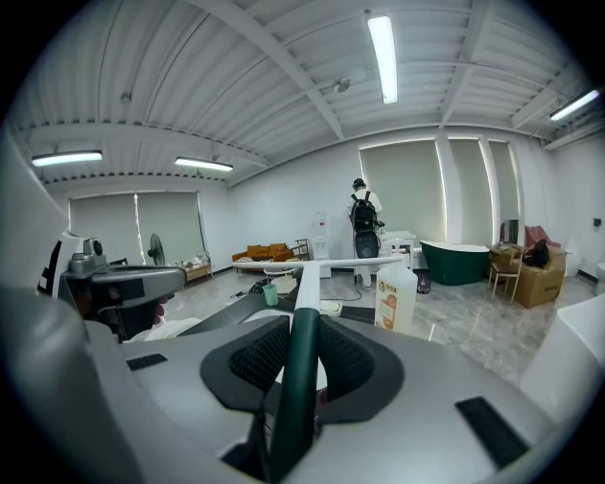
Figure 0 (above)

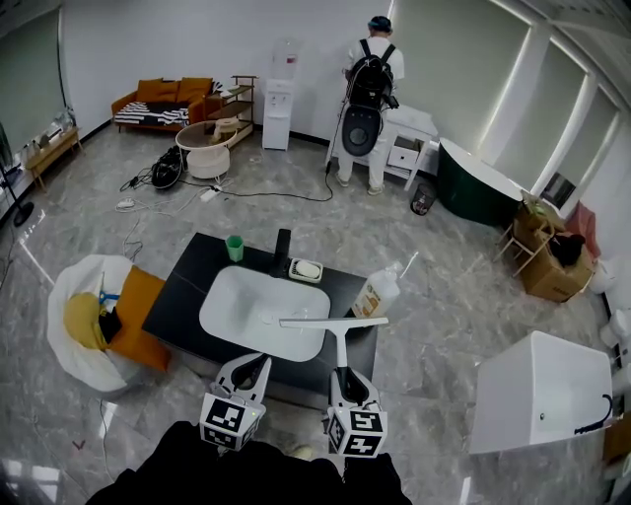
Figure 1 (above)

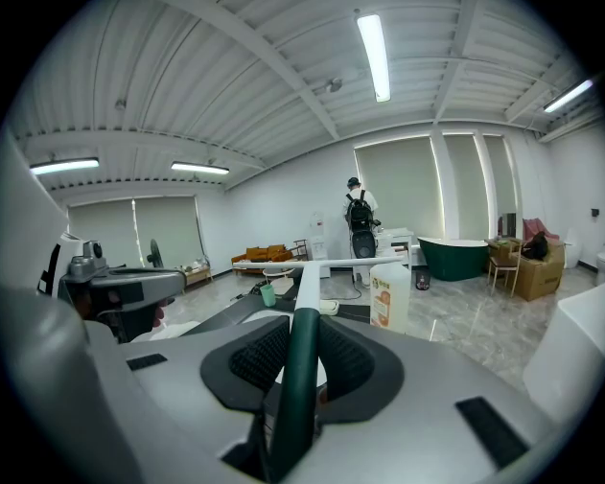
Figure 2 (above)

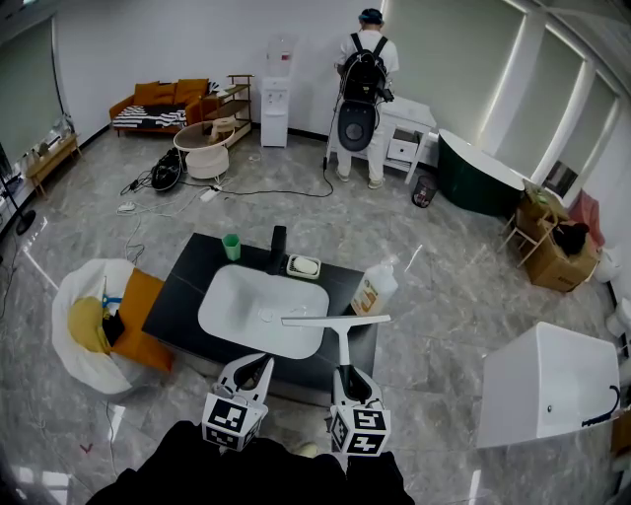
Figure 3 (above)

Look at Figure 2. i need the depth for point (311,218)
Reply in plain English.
Around 2.99 m.
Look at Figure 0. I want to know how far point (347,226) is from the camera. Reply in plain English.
It's roughly 3.06 m from the lens.
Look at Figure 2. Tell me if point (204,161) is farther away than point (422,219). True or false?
true
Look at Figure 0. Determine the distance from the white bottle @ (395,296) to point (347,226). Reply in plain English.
Just about 2.87 m.
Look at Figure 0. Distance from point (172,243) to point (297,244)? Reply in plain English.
Close to 3.53 m.
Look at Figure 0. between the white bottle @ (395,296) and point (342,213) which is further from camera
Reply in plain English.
Point (342,213) lies farther out.
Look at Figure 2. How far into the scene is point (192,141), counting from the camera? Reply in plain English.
Estimated at 1.93 m.
